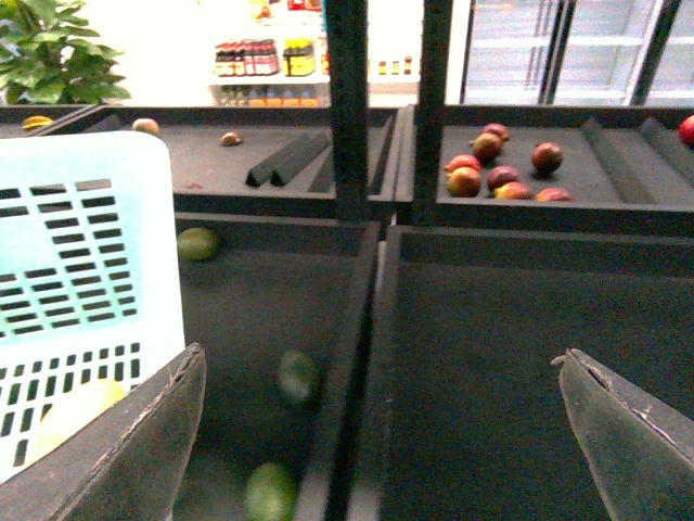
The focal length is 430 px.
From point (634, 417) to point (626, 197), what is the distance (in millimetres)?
1131

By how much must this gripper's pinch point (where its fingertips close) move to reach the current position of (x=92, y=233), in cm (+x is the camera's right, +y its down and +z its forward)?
(-21.5, -4.8, 24.8)

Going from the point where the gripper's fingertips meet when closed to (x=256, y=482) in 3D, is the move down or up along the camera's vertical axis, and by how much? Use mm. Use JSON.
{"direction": "down", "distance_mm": 199}

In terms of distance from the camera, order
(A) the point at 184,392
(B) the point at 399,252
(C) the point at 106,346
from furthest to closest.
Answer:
(B) the point at 399,252 → (C) the point at 106,346 → (A) the point at 184,392

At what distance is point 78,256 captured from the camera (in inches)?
14.13

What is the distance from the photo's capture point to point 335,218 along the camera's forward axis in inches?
37.40

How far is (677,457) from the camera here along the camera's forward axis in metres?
0.07

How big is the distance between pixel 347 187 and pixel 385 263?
178 mm

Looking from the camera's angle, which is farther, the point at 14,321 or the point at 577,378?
the point at 14,321

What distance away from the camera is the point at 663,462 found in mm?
71

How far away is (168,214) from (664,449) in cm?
31.3

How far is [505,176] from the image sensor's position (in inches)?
41.09

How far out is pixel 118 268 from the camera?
36.8cm

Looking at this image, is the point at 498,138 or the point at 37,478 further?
the point at 498,138

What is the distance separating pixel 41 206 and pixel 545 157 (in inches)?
42.86

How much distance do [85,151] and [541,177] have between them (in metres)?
1.06

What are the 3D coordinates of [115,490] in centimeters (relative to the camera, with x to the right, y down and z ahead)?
(-3.6, 3.5, 6.7)

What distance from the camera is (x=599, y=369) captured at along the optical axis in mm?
88

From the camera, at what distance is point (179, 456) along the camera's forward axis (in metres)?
0.09

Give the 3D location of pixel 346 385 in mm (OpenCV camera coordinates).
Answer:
(-1, 139, 499)

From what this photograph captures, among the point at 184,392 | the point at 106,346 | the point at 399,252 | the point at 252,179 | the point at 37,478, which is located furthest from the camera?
the point at 252,179

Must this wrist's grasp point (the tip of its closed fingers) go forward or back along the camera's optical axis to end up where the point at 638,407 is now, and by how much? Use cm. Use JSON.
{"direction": "back", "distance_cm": 2.3}

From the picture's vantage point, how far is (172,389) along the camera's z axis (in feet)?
0.27

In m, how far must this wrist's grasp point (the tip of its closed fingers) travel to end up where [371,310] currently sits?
0.53

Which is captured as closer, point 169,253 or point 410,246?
point 169,253

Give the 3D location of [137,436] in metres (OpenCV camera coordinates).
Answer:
(-0.035, 0.029, 0.072)

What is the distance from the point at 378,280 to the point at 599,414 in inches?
25.01
